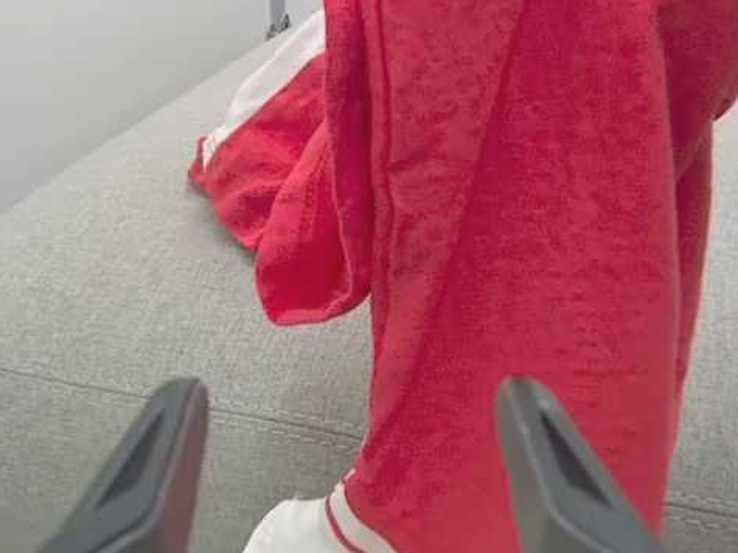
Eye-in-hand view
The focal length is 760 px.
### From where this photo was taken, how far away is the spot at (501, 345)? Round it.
0.18 meters

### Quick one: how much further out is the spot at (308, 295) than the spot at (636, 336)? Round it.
0.05 meters

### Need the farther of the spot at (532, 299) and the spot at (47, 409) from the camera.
The spot at (47, 409)

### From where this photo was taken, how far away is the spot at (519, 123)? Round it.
0.17 meters

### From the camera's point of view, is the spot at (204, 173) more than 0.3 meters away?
Yes

